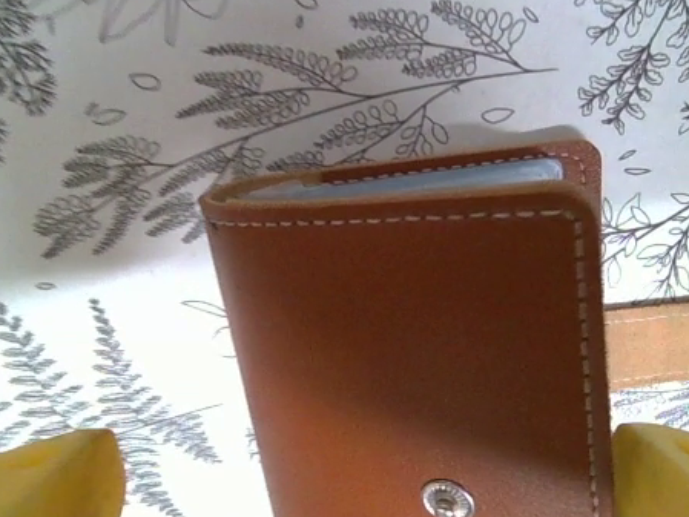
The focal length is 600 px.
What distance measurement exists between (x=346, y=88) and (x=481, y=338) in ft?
0.200

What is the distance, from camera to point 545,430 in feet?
0.271

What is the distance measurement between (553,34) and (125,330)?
0.110m

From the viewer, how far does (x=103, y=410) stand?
13.9 centimetres

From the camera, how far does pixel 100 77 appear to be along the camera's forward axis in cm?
11.5

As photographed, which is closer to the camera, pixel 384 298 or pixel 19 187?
pixel 384 298

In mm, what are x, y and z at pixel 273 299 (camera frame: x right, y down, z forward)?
(-11, 6, 92)

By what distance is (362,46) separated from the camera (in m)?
0.116

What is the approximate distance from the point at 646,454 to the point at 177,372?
9.7 centimetres

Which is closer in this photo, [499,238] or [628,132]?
[499,238]

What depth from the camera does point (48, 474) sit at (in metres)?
0.076

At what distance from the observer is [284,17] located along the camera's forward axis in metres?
0.113

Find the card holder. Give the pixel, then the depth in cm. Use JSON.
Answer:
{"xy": [408, 327], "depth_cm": 8.5}

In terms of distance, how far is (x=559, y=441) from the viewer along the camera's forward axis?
0.082m

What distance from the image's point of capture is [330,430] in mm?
97

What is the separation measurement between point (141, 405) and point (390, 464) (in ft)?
0.231

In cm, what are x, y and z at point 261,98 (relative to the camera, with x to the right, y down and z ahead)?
(-1.6, -3.2, 11.8)

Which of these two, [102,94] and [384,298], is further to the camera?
[102,94]
